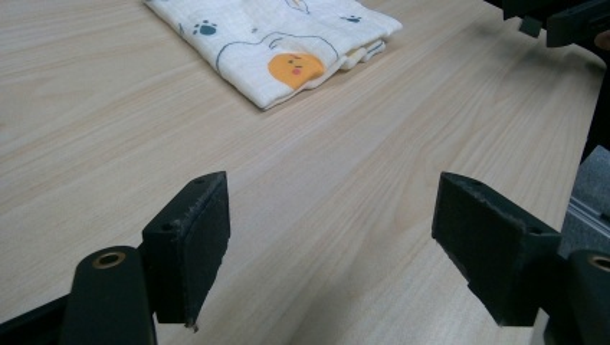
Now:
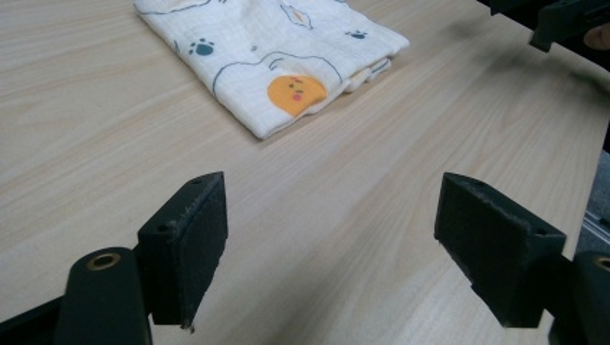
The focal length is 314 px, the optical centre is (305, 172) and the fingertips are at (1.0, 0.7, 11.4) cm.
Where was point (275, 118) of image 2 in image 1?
[276, 90]
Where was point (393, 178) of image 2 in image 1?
[390, 145]
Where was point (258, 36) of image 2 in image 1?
[258, 19]
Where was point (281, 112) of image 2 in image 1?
[281, 85]
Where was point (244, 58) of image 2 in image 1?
[245, 38]
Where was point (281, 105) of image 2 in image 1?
[281, 79]
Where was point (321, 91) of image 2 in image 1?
[319, 66]
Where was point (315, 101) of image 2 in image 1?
[314, 76]
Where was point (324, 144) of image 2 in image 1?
[323, 115]
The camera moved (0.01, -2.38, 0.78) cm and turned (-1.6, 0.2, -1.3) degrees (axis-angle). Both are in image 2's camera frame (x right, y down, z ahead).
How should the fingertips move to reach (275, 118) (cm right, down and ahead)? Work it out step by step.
Match in image 1: (276, 90)
Lens distortion: small
Without the rotation = (276, 90) rotated by (1.6, -0.2, 1.3) degrees = (277, 80)
Parallax in y = 80 - 118 = -38 px
Pixels from centre = 80 - 172 = -92 px
Depth = (focal length * move down - pixels from centre * move ahead) / parallax = (314 * (-2.38) - (-92) * 0.78) / (-38) = (-747.32 - (-71.76)) / (-38) = -675.56 / (-38) = 17.8 cm
Right of the camera = (x - centre x) * depth / focal length = (275 - 305) * 17.8 / 314 = -1.7 cm
Down from the camera = (y - centre y) * depth / focal length = (118 - 172) * 17.8 / 314 = -3.1 cm
Offset = (right, down, depth) - fingertips = (-1.7, -3.1, 17.8) - (1.0, 0.7, 11.4) = (-2.7, -3.8, 6.4) cm
Is that point where the fingertips would close? no
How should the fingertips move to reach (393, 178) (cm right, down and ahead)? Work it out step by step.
Match in image 1: (390, 145)
Lens distortion: small
Without the rotation = (390, 145) rotated by (1.6, -0.2, 1.3) degrees = (390, 138)
Parallax in y = 138 - 178 = -40 px
Pixels from centre = 138 - 172 = -34 px
Depth = (focal length * move down - pixels from centre * move ahead) / parallax = (314 * (-2.38) - (-34) * 0.78) / (-40) = (-747.32 - (-26.52)) / (-40) = -720.8 / (-40) = 18.0 cm
Right of the camera = (x - centre x) * depth / focal length = (393 - 305) * 18.0 / 314 = 5.0 cm
Down from the camera = (y - centre y) * depth / focal length = (178 - 172) * 18.0 / 314 = 0.3 cm
Offset = (right, down, depth) - fingertips = (5.0, 0.3, 18.0) - (1.0, 0.7, 11.4) = (4.0, -0.4, 6.6) cm
Is that point where the fingertips would close? no
